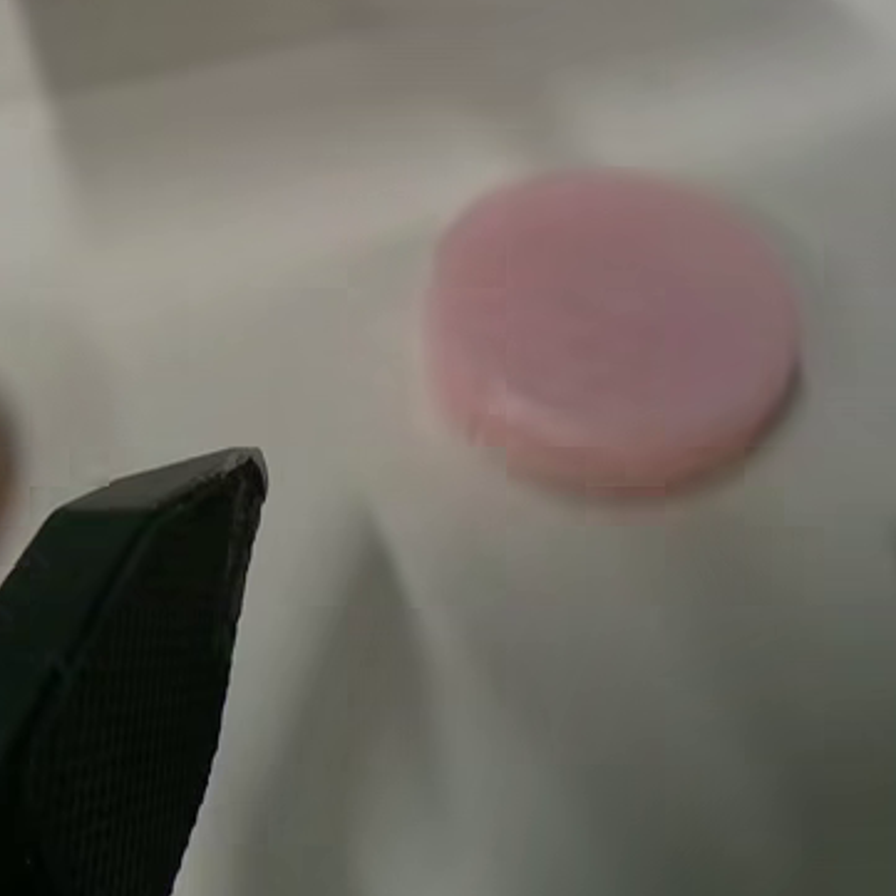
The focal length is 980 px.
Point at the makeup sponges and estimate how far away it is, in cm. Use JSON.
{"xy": [611, 328], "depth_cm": 13.6}
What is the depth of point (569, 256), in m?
0.143
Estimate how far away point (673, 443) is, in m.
0.126
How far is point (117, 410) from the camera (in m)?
0.133
